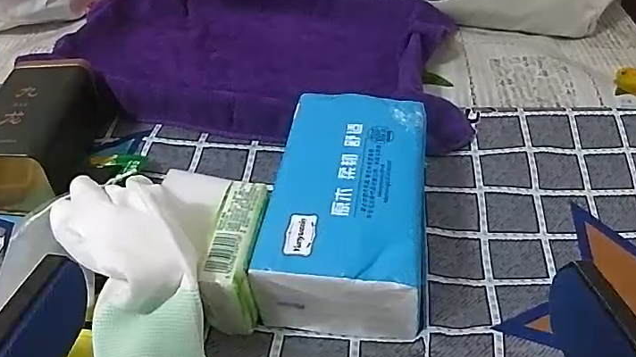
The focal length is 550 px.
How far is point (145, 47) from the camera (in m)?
0.55
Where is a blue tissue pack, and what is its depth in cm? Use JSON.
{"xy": [351, 211], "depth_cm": 29.3}
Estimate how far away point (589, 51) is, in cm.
53.5
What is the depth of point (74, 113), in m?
0.39
